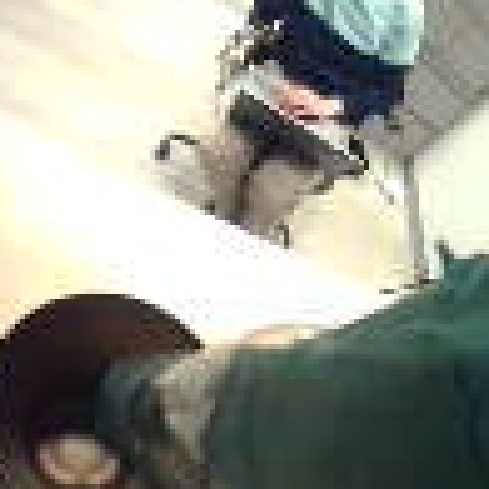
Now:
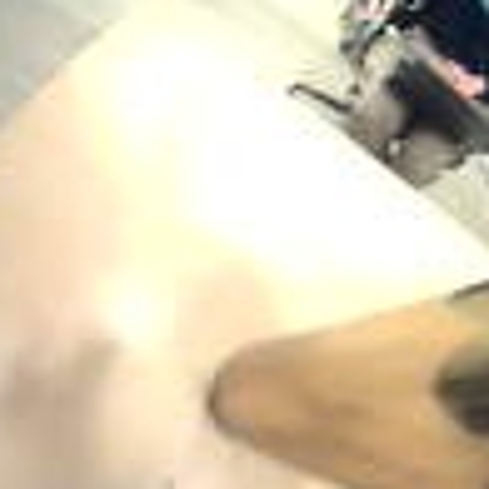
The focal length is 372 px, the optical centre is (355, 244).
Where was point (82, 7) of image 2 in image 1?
out of view
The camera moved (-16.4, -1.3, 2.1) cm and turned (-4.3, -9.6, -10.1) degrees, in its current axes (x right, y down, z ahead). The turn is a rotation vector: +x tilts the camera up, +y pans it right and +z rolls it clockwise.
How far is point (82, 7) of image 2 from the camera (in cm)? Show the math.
In image 1: out of view, so can't triangulate
Depth ≈ 96.5 cm
